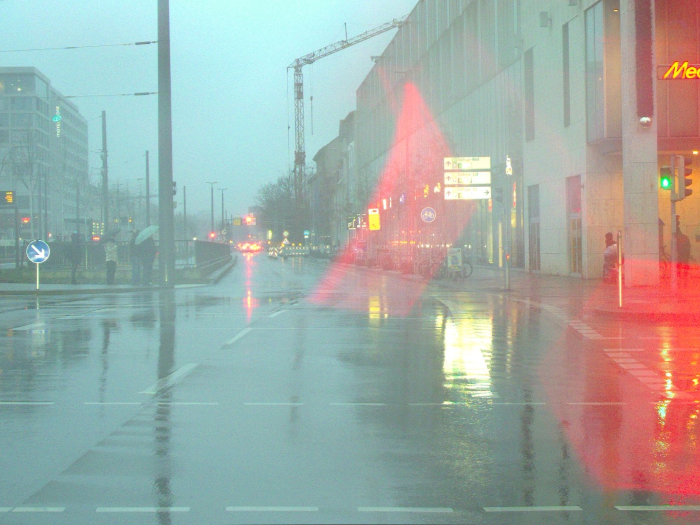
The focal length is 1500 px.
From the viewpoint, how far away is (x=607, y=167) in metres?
50.9

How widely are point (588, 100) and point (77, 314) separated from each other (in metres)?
21.5

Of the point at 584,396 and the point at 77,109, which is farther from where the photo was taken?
the point at 584,396

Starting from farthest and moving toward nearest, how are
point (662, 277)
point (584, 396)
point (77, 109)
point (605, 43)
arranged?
1. point (584, 396)
2. point (605, 43)
3. point (662, 277)
4. point (77, 109)

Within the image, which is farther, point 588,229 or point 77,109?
point 588,229

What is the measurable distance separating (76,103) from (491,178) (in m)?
21.5

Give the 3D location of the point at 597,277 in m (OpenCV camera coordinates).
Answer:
(8.47, 0.50, 51.24)

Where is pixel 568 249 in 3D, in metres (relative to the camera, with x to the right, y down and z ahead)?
(8.21, -0.48, 56.40)

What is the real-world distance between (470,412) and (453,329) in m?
3.21

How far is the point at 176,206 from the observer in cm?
4564

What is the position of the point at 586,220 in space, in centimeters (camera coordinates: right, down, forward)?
(840, -148, 5319)

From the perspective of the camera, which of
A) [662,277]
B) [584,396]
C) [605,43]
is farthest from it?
[584,396]

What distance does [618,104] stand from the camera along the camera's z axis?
48.3m

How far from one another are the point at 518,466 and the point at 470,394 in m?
3.23

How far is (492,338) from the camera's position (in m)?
56.9

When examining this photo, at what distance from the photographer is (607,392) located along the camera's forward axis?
184ft

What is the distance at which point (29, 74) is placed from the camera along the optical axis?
38870mm

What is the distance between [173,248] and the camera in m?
45.8

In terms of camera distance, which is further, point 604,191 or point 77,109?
point 604,191

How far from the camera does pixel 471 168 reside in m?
56.8

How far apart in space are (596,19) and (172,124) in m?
15.3

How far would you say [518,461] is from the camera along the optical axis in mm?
56249

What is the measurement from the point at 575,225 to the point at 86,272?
18263mm
